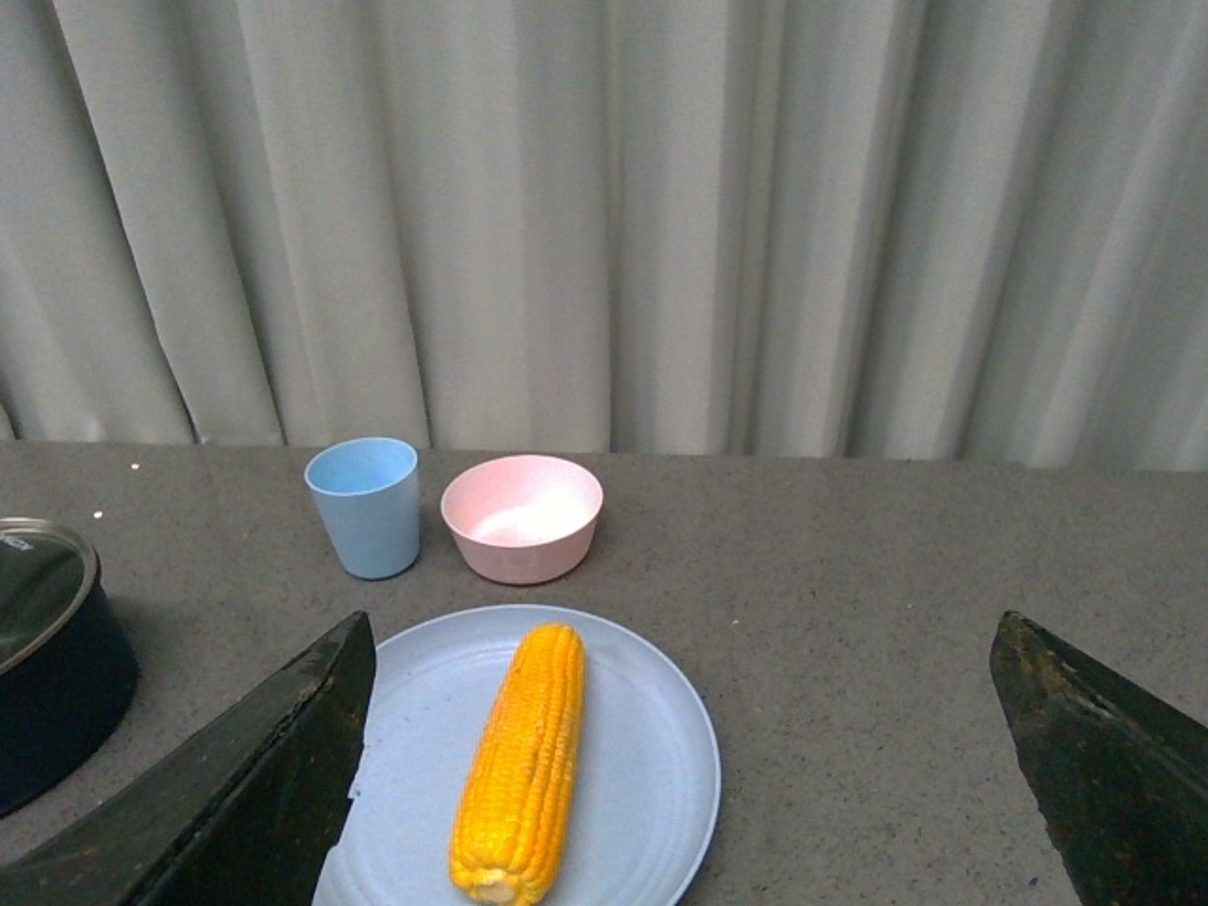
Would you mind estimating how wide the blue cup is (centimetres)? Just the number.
6.6
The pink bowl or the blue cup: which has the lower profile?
pink bowl
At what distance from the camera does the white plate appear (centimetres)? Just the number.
37.7
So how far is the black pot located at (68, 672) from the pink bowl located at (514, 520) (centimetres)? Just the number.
30.8
